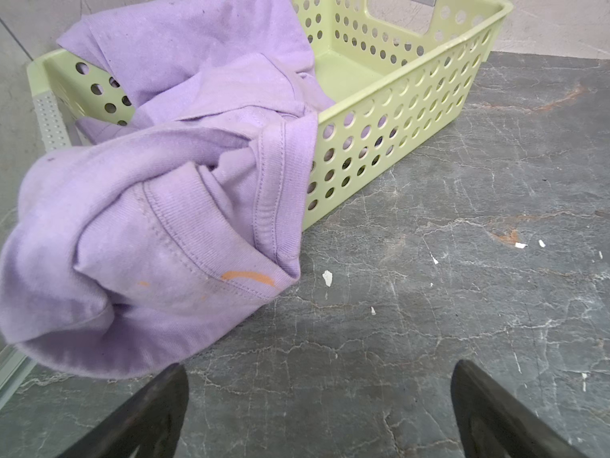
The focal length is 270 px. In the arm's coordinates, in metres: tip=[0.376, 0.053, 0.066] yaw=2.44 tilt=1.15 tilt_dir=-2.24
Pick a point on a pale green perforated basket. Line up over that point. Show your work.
Pale green perforated basket: pixel (396, 77)
Going straight down, the gripper lands at: (323, 409)
Offset right in the picture ~ 0.047 m
Offset up in the picture ~ 0.134 m
Picture right, in the arm's axes = (cos(yaw), sin(yaw)) = (cos(2.44), sin(2.44)) = (-0.764, 0.645)
Picture up, in the arm's axes = (-sin(yaw), cos(yaw)) = (-0.645, -0.764)
Move = offset right * picture right + offset up * picture up = 0.047 * (-0.764, 0.645) + 0.134 * (-0.645, -0.764) = (-0.122, -0.072) m
Target = tip + move = (0.376, 0.053) + (-0.122, -0.072) = (0.254, -0.019) m
Length of the move = sqrt((-0.122)**2 + (-0.072)**2) = 0.142 m
Lined up to begin with (within 0.02 m)? 0.142 >= 0.02, so no
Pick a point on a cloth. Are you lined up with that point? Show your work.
Cloth: pixel (150, 248)
Going straight down, the gripper lands at: (323, 409)
Offset right in the picture ~ -0.061 m
Offset up in the picture ~ 0.040 m
Picture right, in the arm's axes = (cos(yaw), sin(yaw)) = (cos(2.44), sin(2.44)) = (-0.764, 0.645)
Picture up, in the arm's axes = (-sin(yaw), cos(yaw)) = (-0.645, -0.764)
Move = offset right * picture right + offset up * picture up = -0.061 * (-0.764, 0.645) + 0.040 * (-0.645, -0.764) = (0.021, -0.070) m
Target = tip + move = (0.376, 0.053) + (0.021, -0.070) = (0.397, -0.017) m
Length of the move = sqrt(0.021**2 + (-0.070)**2) = 0.073 m
Lined up (within 0.02 m)? 0.073 >= 0.02, so no
